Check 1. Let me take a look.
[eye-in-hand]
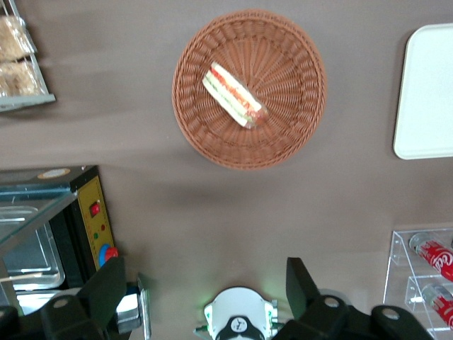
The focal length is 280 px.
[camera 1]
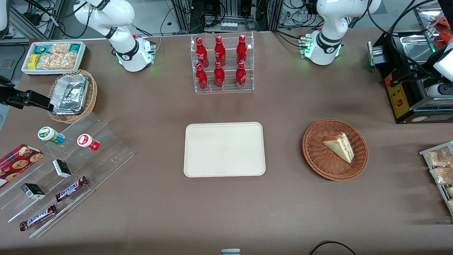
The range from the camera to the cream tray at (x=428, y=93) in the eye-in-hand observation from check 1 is 56.7 cm.
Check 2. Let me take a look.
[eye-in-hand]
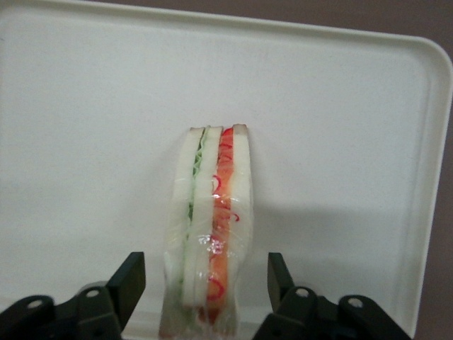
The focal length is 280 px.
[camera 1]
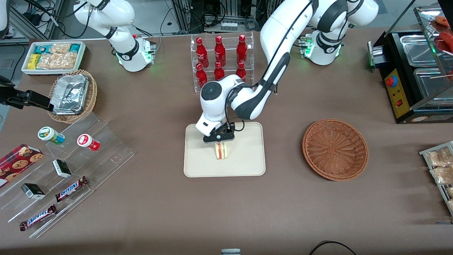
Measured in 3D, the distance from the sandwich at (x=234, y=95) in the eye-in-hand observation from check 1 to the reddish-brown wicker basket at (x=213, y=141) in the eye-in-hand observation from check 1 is 12.8 cm.
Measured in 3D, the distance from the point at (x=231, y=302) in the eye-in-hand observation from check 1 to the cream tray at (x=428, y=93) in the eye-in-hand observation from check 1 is 64.3 cm.
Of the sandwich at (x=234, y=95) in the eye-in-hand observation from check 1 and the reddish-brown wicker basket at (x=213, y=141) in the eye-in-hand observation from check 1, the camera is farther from the reddish-brown wicker basket.
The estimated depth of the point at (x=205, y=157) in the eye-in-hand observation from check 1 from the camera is 56.2 cm.
